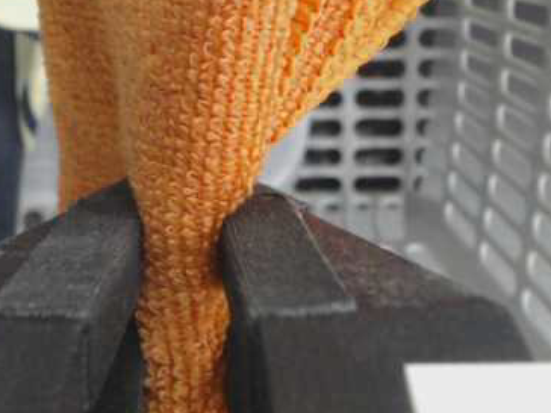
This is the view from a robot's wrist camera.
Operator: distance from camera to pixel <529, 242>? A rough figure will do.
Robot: That's 35 centimeters.
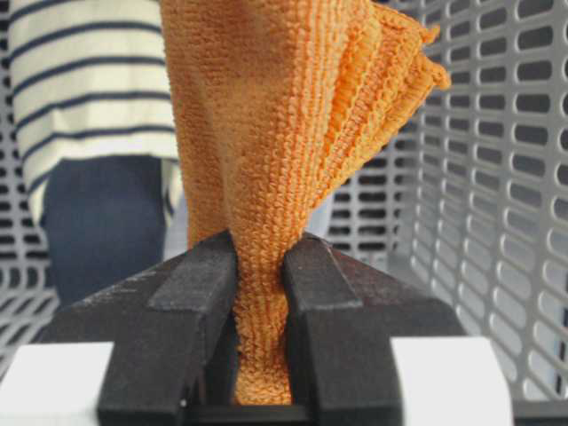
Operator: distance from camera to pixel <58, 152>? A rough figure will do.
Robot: That's 30 centimeters.
